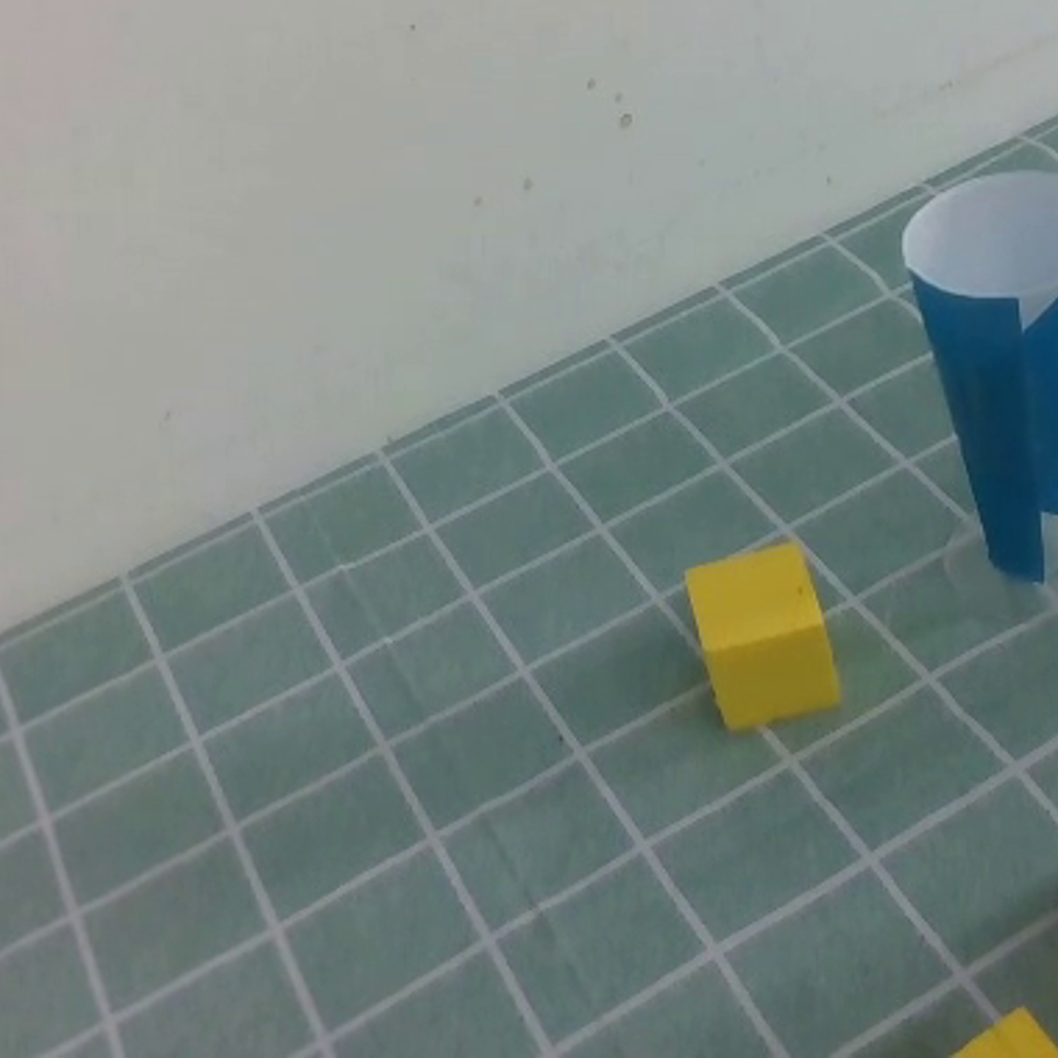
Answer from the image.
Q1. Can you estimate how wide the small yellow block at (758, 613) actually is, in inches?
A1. about 1.3 inches

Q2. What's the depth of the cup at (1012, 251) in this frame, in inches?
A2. about 18.6 inches

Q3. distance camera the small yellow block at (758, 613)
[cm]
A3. about 48.9 centimetres

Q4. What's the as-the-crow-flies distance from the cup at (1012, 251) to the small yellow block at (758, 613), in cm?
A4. about 12.6 centimetres

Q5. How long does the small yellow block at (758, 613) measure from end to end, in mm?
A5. about 49 millimetres

